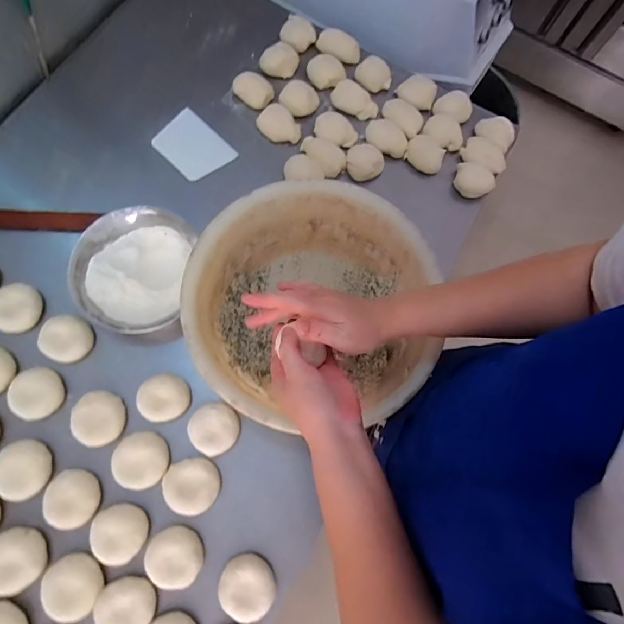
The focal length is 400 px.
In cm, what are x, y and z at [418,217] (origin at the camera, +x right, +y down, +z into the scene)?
(19.9, -17.5, 74.1)

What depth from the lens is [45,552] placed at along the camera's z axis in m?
0.504

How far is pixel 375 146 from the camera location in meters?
0.696

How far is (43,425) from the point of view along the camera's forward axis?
0.553 metres

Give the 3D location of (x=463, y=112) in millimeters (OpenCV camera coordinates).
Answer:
(278, -365, 728)

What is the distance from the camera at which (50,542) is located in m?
0.513

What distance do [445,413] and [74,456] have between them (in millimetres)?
499

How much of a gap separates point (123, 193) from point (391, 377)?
604mm

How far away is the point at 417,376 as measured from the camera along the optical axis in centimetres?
48.6

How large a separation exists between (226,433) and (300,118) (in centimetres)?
55.3

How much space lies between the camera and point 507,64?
5.270 ft

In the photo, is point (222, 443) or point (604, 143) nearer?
point (222, 443)

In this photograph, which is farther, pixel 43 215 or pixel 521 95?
pixel 521 95

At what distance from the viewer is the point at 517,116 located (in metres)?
1.132

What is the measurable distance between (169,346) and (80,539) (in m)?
0.276

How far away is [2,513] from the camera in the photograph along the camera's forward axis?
514 millimetres

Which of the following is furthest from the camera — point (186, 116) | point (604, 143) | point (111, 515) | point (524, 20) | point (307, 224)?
point (604, 143)

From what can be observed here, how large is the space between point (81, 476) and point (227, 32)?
80.8 cm

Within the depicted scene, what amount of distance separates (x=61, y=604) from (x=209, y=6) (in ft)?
3.285

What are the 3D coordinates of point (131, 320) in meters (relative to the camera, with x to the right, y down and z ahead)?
(-0.255, 0.013, 0.563)

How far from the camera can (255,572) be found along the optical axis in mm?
506

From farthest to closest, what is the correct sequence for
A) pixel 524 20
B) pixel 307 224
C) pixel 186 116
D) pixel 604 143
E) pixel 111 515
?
pixel 604 143 > pixel 524 20 > pixel 186 116 > pixel 307 224 > pixel 111 515
